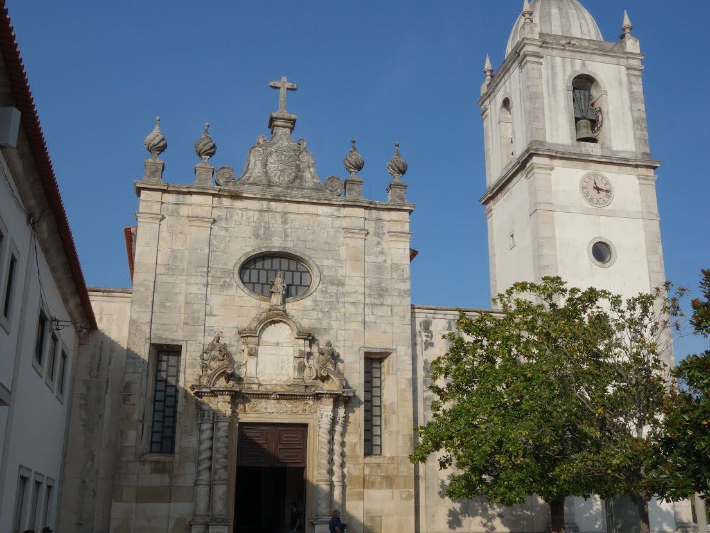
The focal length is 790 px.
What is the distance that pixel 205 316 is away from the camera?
74.2ft

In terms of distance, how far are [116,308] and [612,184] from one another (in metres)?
17.3

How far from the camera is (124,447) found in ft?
69.3

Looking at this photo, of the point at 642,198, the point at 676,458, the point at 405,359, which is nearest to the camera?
the point at 676,458

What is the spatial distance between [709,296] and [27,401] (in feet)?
41.2

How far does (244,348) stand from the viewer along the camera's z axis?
22.3m

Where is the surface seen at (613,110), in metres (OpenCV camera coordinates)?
(9.64, -5.79, 29.10)

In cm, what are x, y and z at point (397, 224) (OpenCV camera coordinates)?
(133, -131, 2467)

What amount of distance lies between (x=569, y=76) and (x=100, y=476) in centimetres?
2095

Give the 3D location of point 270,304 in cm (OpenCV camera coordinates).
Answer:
(-239, 108, 2270)

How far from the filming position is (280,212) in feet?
79.0

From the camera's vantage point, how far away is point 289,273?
78.0 ft

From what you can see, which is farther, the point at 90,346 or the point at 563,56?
the point at 563,56

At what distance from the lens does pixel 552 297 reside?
2183cm

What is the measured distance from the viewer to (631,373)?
16.4 m

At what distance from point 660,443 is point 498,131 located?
19.5m

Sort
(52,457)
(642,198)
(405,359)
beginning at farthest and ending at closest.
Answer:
(642,198) → (405,359) → (52,457)

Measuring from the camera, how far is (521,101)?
29215 millimetres

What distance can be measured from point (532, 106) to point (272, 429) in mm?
14794

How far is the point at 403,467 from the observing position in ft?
73.8

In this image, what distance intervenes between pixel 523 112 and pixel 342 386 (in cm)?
1305

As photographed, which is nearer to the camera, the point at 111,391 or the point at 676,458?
the point at 676,458

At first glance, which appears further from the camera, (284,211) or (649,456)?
(284,211)
